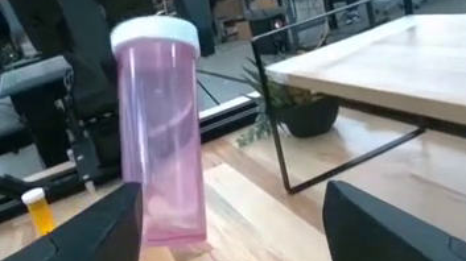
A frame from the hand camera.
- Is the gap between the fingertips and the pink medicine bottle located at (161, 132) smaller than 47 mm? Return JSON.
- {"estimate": true}
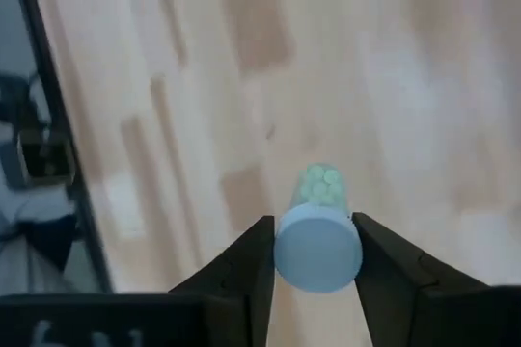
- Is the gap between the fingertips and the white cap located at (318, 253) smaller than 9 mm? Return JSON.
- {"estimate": false}
